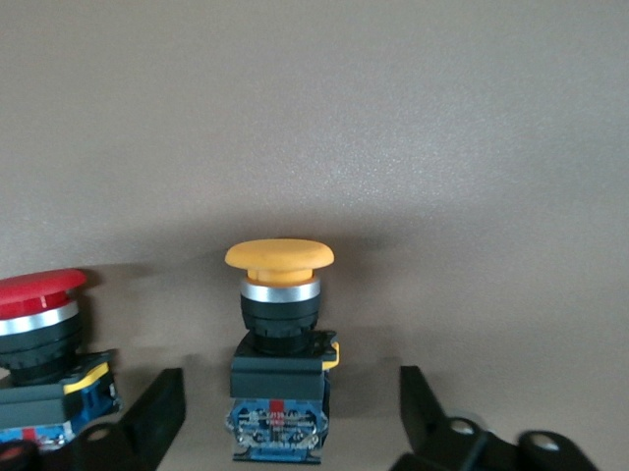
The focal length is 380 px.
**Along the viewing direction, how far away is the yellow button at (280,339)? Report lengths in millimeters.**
138 mm.

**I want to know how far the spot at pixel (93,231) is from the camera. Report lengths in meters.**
About 0.162 m from the camera.

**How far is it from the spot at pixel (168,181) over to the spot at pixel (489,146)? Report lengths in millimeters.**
I'd say 133 mm.

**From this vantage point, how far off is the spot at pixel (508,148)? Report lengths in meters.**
Approximately 0.152 m.

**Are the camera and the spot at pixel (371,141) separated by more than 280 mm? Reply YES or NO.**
NO

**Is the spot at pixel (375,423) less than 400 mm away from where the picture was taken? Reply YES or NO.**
YES

